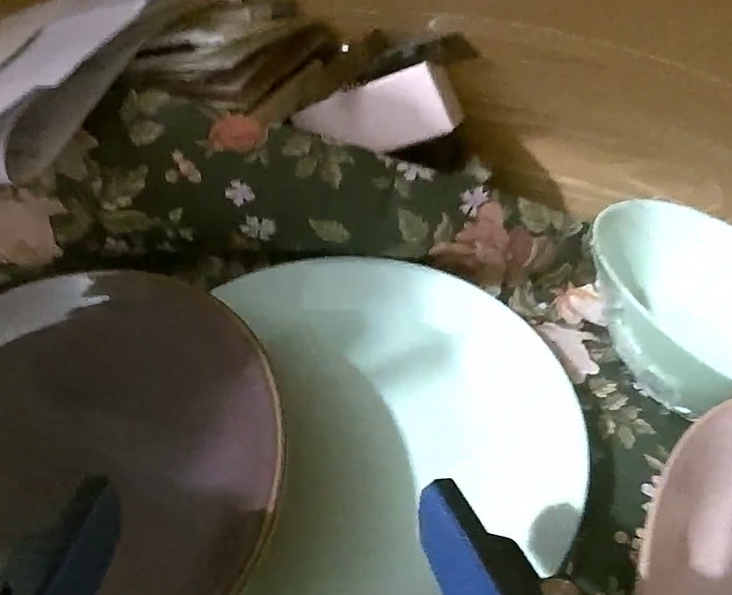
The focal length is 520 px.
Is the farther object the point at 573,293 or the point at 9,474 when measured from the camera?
the point at 573,293

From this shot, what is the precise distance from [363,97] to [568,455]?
0.17 metres

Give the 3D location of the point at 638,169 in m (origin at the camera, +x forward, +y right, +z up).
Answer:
(0.265, 0.161, 0.077)

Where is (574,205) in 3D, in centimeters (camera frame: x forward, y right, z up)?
(29.3, 12.8, 5.7)

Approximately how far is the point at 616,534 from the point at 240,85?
0.762 feet

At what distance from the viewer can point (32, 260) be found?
23.1 centimetres

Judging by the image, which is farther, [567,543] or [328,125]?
[328,125]

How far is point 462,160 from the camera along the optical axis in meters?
0.26

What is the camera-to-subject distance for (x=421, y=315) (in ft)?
0.76

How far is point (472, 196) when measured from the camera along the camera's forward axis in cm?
22.9

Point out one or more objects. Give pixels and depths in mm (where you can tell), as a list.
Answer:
- mint bowl (708, 306): 249 mm
- dark brown plate (79, 467)
- mint green plate (414, 474)

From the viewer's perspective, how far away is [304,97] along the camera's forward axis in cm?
21.4

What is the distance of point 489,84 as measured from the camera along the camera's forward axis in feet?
0.88

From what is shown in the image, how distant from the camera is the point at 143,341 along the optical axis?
189mm

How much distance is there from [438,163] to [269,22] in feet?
0.37

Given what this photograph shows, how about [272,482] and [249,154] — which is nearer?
[272,482]

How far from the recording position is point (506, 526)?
158 mm

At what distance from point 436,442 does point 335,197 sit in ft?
0.35
